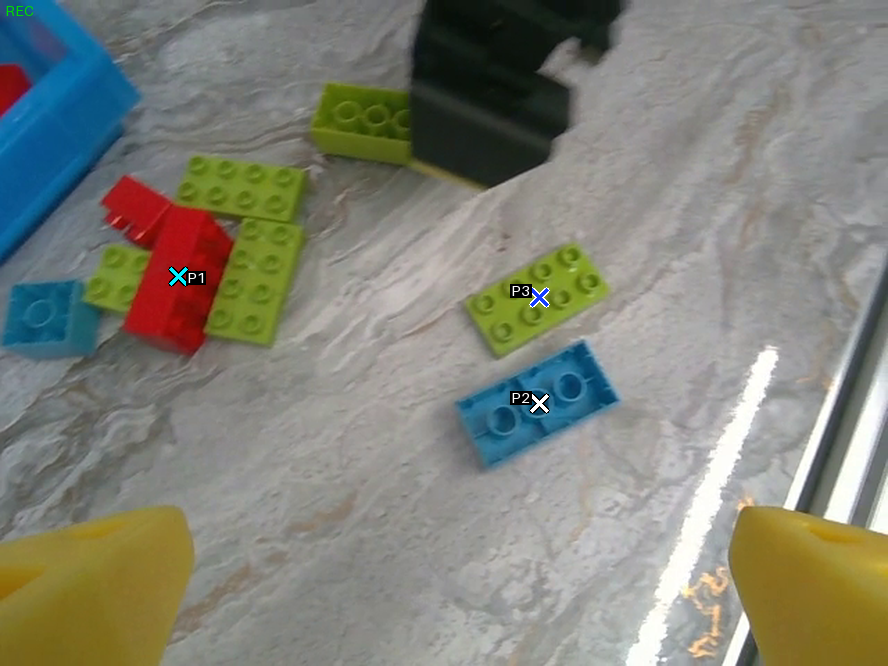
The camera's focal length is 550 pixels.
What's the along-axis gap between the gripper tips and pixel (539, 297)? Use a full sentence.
Counting only the direction the gripper points, pixel (539, 297) is ahead of the jaw tips by 0.174m.
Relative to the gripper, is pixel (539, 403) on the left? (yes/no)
no
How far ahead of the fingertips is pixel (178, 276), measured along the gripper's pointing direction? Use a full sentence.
In the pointing direction, the distance still to close between the jaws and pixel (178, 276) is 0.161m.
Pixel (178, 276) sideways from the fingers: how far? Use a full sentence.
To line the gripper up with pixel (178, 276), it needs to move 0.126m left.
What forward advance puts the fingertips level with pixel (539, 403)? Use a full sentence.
Measured along the approach axis, the fingertips are short of pixel (539, 403) by 0.134m.
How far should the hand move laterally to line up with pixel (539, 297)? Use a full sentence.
Centering the tool tip on pixel (539, 297) calls for a sideways translation of 0.039m right.
